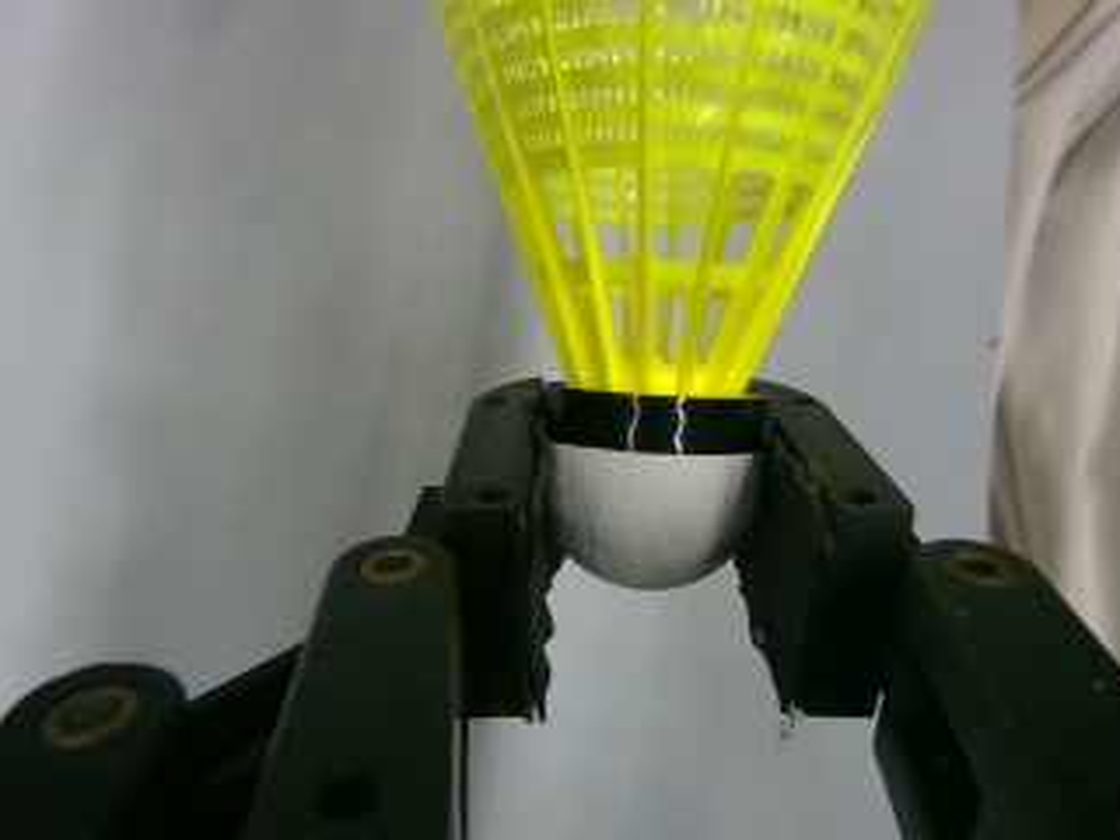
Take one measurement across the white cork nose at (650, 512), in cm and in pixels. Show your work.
True span ≈ 1.7 cm
Edges: (648, 589), (653, 453)
Span in pixels = √((653 - 648)² + (589 - 453)²) = 136 px
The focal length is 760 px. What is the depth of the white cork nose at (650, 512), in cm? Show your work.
Depth = focal length × true span / span in pixels = 760 × 1.7 / 136 = 9.5 cm
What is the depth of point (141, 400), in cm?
19.2
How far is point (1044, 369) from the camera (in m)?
0.243
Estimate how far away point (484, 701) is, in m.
0.080
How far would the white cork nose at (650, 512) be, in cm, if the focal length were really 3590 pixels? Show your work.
Depth = focal length × true span / span in pixels = 3590 × 1.7 / 136 = 44.9 cm
